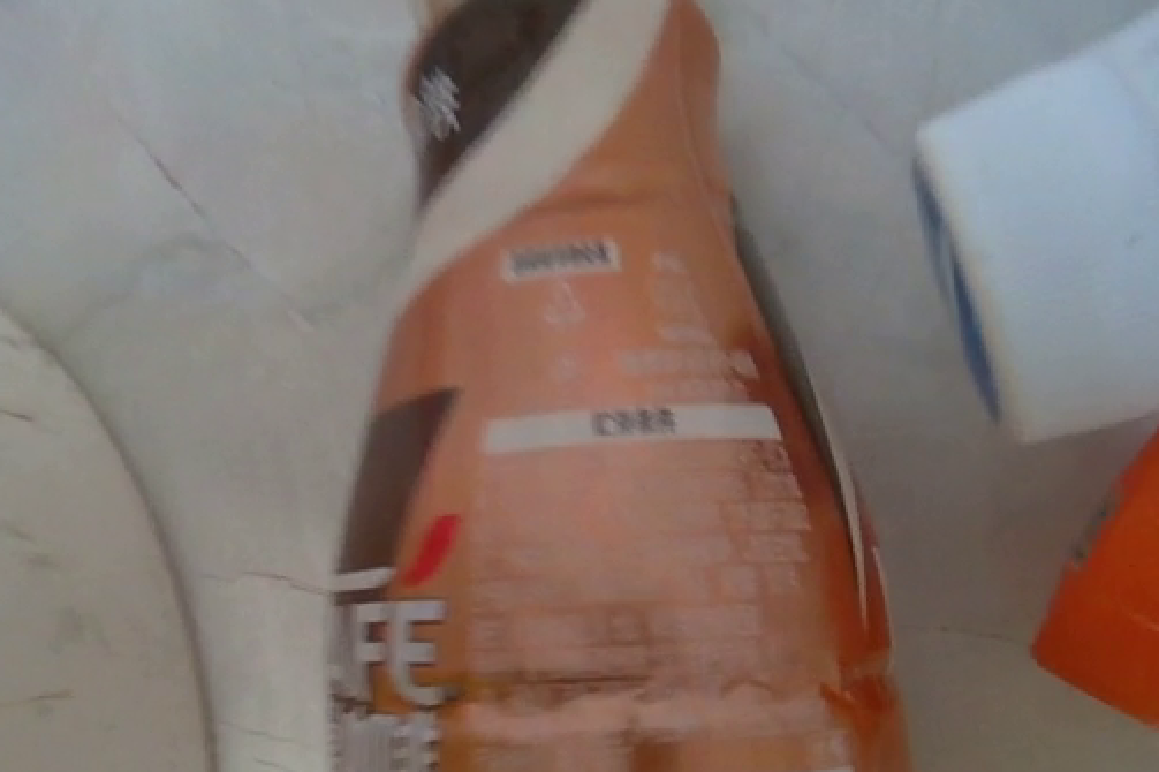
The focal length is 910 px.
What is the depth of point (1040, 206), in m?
0.067
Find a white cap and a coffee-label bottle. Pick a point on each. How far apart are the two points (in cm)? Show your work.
White cap: pixel (1072, 236), depth ~ 6.7 cm
Coffee-label bottle: pixel (634, 651), depth ~ 7.0 cm
Offset in the image plane ~ 4.5 cm
Depth offset = 7.0 - 6.7 = 0.3 cm
Total distance = sqrt(offset in the image plane**2 + depth offset**2) = sqrt(4.5**2 + 0.3**2) = 4.5 cm
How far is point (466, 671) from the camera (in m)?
0.075
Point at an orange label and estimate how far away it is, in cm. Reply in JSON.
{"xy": [1141, 581], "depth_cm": 7.7}
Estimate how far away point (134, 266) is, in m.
0.166
